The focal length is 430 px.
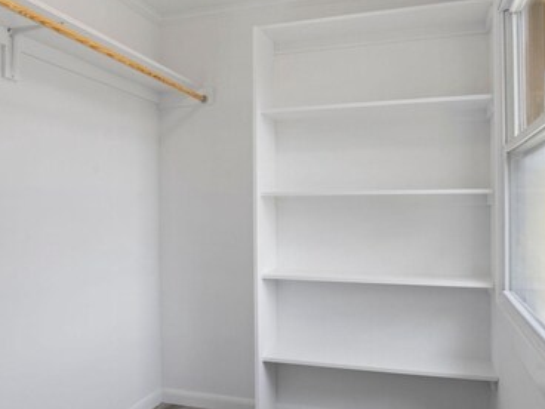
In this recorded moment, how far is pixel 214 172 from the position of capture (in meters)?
2.79

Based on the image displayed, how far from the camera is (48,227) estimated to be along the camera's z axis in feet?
6.88

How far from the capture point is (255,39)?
238cm

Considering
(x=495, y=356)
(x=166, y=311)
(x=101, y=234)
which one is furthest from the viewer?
(x=166, y=311)

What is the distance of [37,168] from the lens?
2053 mm

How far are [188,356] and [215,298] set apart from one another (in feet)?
1.44

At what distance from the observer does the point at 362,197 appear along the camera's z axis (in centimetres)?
248

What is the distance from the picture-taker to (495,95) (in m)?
1.96

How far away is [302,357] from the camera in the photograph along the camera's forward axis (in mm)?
2318

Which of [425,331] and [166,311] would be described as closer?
[425,331]

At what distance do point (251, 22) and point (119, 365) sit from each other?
2230mm

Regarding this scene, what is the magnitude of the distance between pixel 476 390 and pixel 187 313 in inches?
71.0

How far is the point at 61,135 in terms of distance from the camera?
7.19 feet

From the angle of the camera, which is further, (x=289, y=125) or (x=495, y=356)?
(x=289, y=125)

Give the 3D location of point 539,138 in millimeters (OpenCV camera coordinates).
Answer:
(878, -214, 1368)

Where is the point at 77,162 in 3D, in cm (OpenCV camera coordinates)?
(-100, -21, 228)

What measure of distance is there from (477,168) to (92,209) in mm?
2098

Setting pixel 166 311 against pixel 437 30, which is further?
pixel 166 311

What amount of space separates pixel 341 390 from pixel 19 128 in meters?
2.15

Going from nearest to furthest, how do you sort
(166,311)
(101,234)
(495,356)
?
1. (495,356)
2. (101,234)
3. (166,311)

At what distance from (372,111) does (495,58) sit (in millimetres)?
634

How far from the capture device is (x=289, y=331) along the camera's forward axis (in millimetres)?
2588

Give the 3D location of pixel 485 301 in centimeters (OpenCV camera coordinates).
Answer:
(117, 53, 225)
